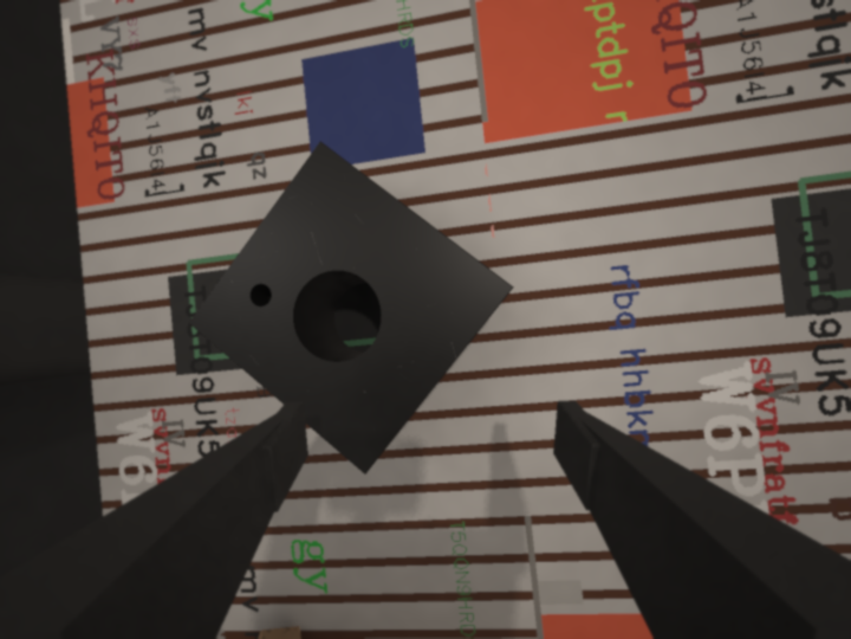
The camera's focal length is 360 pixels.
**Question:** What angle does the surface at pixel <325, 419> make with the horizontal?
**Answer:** about 0°

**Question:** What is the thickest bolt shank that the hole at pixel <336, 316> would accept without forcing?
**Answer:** about 3.9cm

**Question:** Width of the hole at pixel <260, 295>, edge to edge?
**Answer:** about 1.0cm

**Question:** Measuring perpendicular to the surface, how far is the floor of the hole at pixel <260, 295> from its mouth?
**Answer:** about 1.5cm

